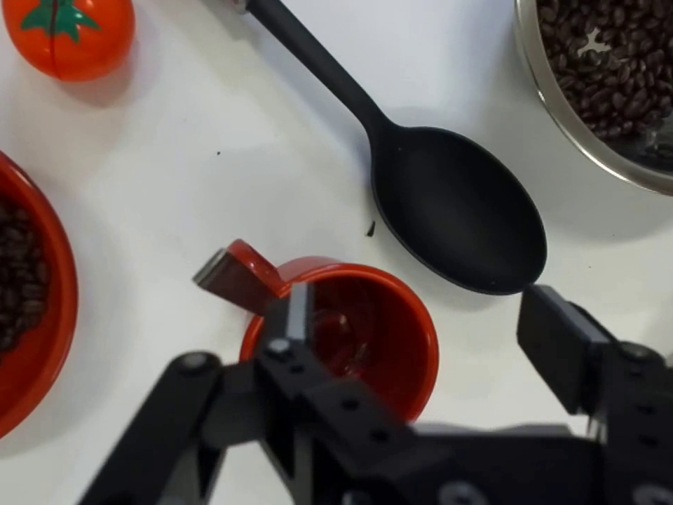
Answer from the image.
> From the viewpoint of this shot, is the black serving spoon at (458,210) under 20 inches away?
Yes
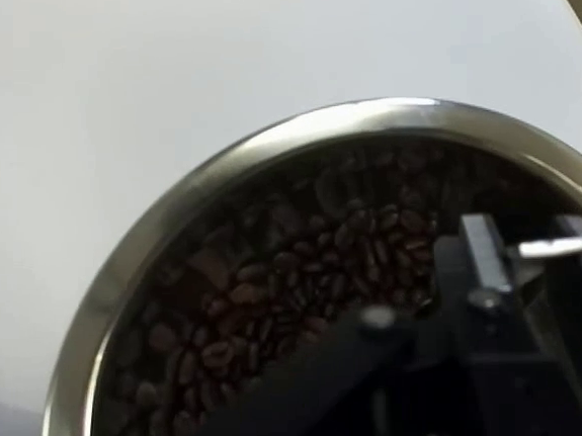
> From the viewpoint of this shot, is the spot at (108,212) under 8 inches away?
No
